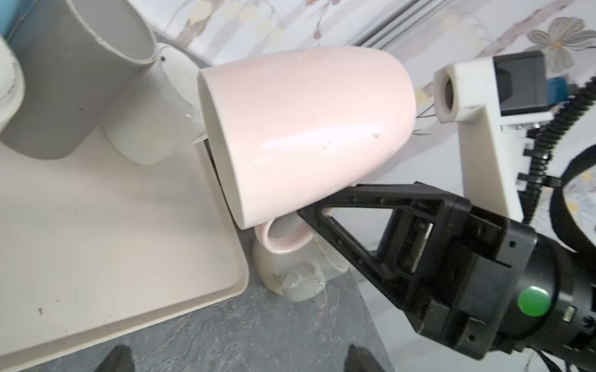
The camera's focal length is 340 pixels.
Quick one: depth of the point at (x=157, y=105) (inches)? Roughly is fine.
The z-distance from the camera to the point at (x=157, y=105) is 11 inches.
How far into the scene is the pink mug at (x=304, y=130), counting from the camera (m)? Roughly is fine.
From where the picture was taken, the pink mug at (x=304, y=130) is about 0.15 meters away.
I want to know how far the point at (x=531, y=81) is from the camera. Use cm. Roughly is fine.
The point at (x=531, y=81) is at a depth of 20 centimeters.
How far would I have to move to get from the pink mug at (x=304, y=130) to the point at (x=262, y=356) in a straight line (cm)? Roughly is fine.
Measured in 3D, the distance from the pink mug at (x=304, y=130) to the point at (x=262, y=356) is 29 centimeters.
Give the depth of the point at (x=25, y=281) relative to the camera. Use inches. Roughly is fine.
The point at (x=25, y=281) lies at roughly 8 inches from the camera.
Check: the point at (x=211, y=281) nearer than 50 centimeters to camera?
yep
